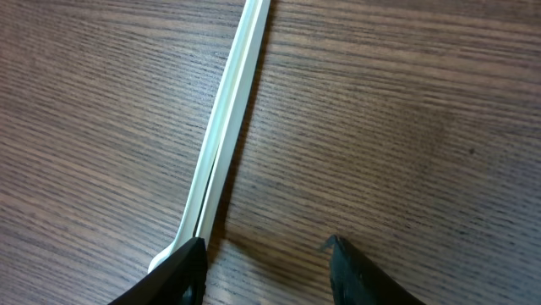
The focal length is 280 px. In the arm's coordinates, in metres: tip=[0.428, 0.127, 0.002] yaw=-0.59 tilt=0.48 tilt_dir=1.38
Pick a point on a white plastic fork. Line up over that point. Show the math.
White plastic fork: at (237, 77)
Spot straight below the gripper: (273, 240)
Error right in the picture ≈ -0.015 m
Error up in the picture ≈ 0.062 m
Picture right, in the arm's axes = (cos(yaw), sin(yaw)) = (cos(-0.59), sin(-0.59)) = (0.831, -0.556)
Picture up, in the arm's axes = (-sin(yaw), cos(yaw)) = (0.556, 0.831)
Move = error right × picture right + error up × picture up = -0.015 × (0.831, -0.556) + 0.062 × (0.556, 0.831) = (0.022, 0.060) m
Goal = tip + move = (0.428, 0.127) + (0.022, 0.060) = (0.450, 0.187) m
Distance to move = √(0.022² + 0.060²) = 0.064 m
Lined up to begin with (within 0.02 m)? 0.064 ≥ 0.02, so no
